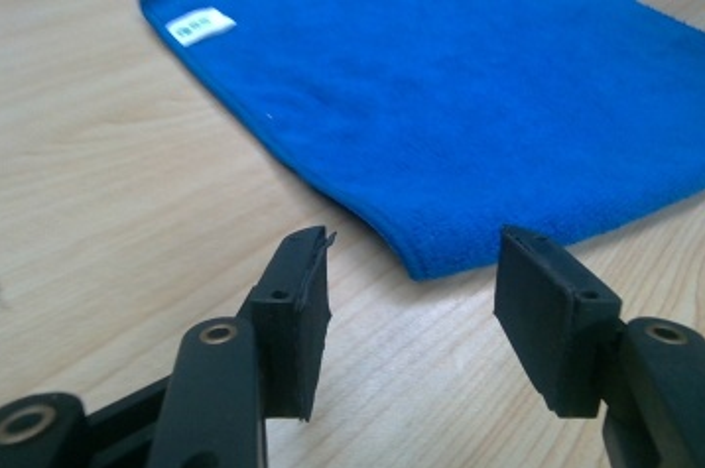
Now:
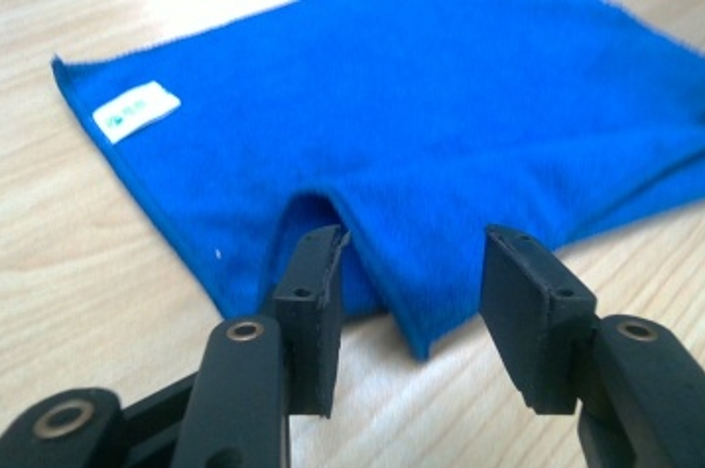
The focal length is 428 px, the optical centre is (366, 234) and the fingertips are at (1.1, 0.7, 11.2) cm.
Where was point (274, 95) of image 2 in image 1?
[312, 22]
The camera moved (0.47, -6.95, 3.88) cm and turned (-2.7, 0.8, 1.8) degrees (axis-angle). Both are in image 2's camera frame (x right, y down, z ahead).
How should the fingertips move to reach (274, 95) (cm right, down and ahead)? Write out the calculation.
Same point in image 1: (312, 22)
Lens distortion: small
With the camera's turn undone = (312, 22) rotated by (2.7, -0.8, -1.8) degrees = (297, -2)
Disparity in y = -2 - 95 = -97 px
Pixels from centre = -2 - 234 = -236 px
Depth = (focal length · move down - pixels from centre · move ahead) / disparity = (428 · (-6.95) - (-236) · 3.88) / (-97) = (-2974.6 - (-915.68)) / (-97) = -2058.92 / (-97) = 21.2 cm
Right of the camera = (x - centre x) · depth / focal length = (274 - 366) · 21.2 / 428 = -4.6 cm
Down from the camera = (y - centre y) · depth / focal length = (95 - 234) · 21.2 / 428 = -6.9 cm
Offset = (right, down, depth) - fingertips = (-4.6, -6.9, 21.2) - (1.1, 0.7, 11.2) = (-5.7, -7.6, 10.0) cm
If I closed now, would that point be between the fingertips? no
